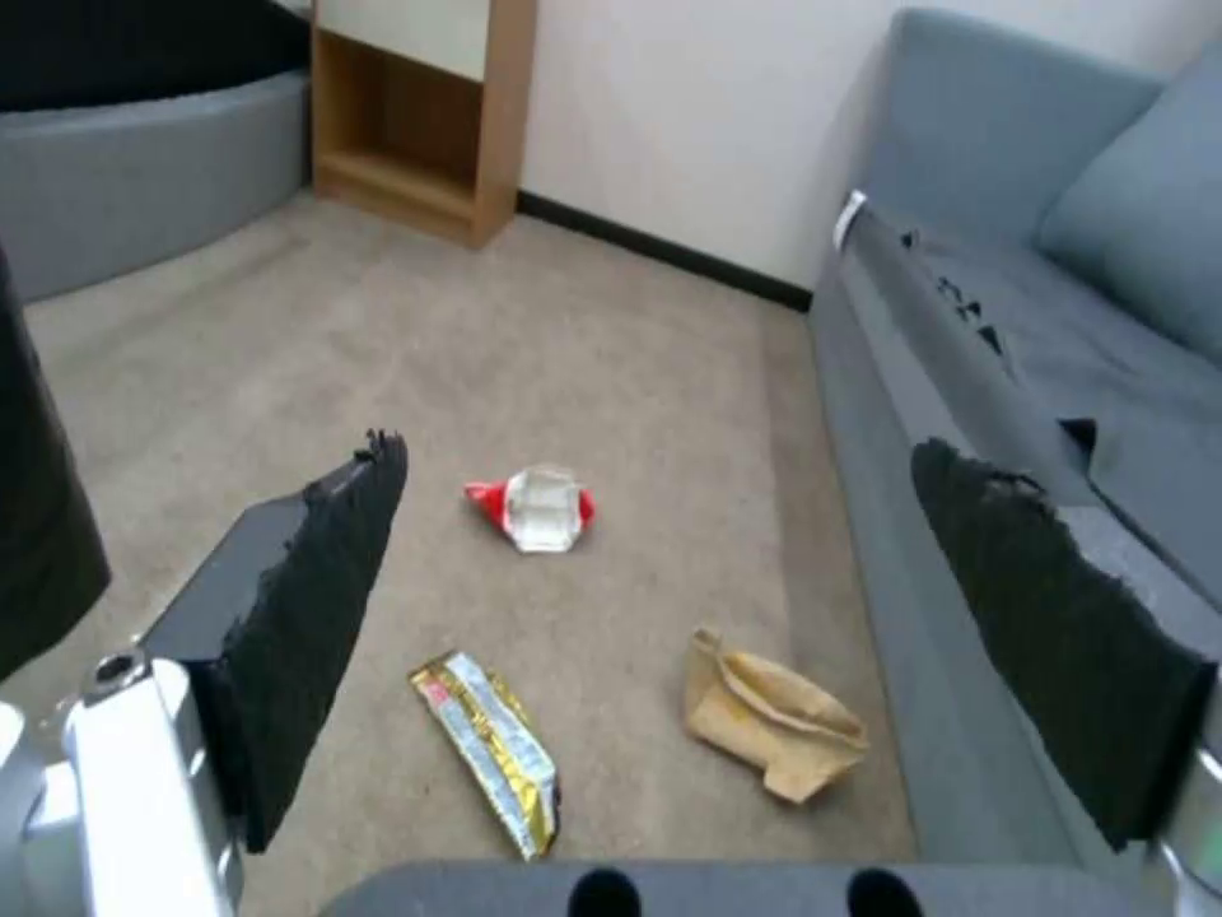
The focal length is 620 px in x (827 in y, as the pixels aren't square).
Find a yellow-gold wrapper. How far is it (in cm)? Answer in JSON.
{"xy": [491, 744], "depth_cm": 54.2}
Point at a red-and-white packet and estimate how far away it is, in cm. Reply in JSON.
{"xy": [533, 507], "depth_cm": 76.0}
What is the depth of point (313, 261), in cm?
118.3
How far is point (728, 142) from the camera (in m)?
1.551
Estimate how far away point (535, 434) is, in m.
0.948
